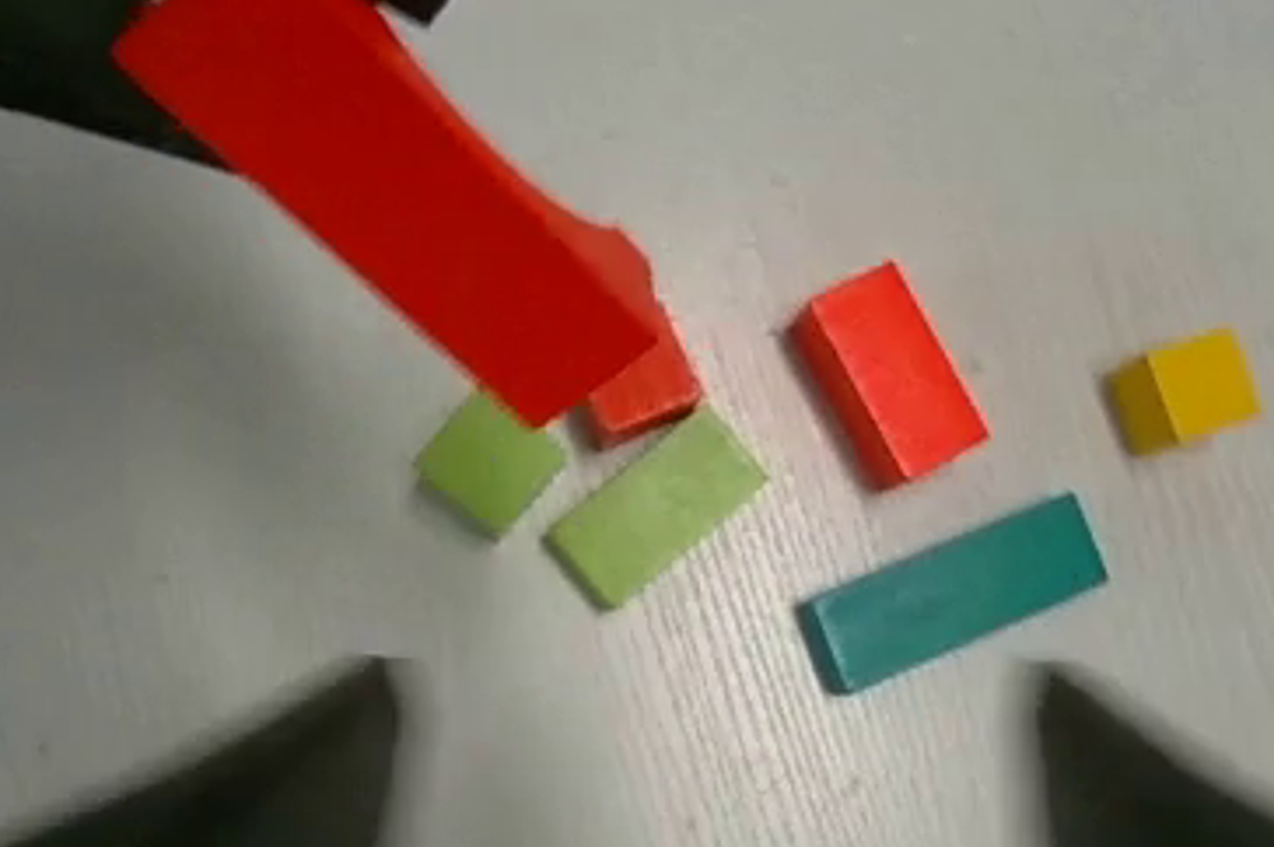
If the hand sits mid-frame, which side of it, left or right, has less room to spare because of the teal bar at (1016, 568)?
Right
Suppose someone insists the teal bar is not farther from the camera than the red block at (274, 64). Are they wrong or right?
Wrong
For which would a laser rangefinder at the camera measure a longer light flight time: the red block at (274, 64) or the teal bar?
The teal bar
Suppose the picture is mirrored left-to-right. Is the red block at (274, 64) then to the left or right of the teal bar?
Right
